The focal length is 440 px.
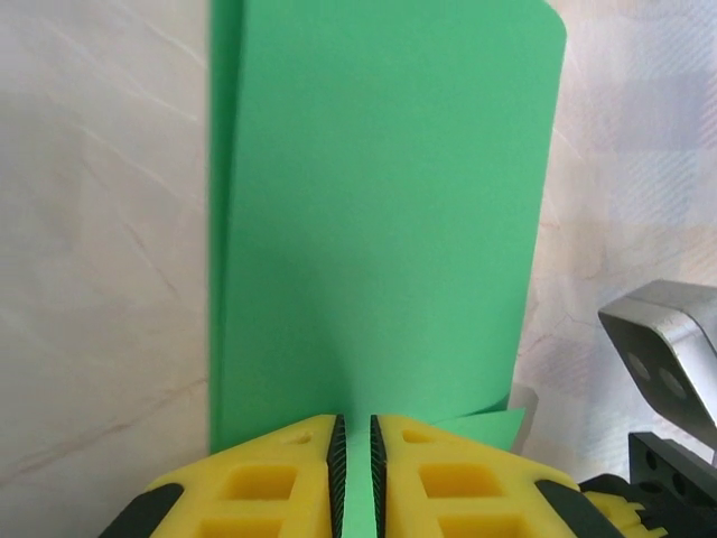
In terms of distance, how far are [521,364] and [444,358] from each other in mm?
46

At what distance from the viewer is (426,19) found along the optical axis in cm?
9.3

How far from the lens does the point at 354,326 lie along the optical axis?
93mm

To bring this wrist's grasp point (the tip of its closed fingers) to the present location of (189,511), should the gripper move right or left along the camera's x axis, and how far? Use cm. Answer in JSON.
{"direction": "left", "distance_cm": 2.2}

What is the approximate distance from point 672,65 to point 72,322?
0.253 metres

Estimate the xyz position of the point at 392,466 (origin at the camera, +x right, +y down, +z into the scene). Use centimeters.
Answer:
(0.6, 3.0, 6.7)

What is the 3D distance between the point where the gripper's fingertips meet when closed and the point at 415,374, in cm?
2.3

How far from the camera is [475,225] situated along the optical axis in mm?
115

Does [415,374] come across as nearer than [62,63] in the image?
No

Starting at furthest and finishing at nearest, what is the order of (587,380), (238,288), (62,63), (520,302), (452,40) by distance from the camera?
1. (587,380)
2. (520,302)
3. (452,40)
4. (238,288)
5. (62,63)

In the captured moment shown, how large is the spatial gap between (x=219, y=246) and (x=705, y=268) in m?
0.353

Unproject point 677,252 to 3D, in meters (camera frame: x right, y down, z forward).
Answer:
(0.187, -0.010, 0.250)

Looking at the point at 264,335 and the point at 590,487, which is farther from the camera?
the point at 590,487

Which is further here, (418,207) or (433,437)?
(418,207)

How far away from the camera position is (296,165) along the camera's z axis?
79 millimetres

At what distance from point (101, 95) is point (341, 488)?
80 millimetres

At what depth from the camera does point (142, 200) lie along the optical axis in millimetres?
63

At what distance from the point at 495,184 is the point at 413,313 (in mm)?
43

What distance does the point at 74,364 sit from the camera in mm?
60

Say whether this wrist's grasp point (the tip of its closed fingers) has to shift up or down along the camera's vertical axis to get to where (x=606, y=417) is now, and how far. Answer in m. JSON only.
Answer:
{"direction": "down", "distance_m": 0.036}

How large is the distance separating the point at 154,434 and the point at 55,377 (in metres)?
0.018

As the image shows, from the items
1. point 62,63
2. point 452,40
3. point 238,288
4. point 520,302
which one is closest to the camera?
point 62,63

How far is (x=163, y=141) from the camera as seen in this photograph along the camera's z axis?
0.064m

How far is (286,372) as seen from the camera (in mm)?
84

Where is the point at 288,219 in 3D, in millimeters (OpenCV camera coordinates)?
(-11, -9, 79)

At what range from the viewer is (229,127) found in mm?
70

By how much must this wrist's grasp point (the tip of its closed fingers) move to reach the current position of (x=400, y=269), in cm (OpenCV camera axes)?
(1.0, -3.5, 0.7)
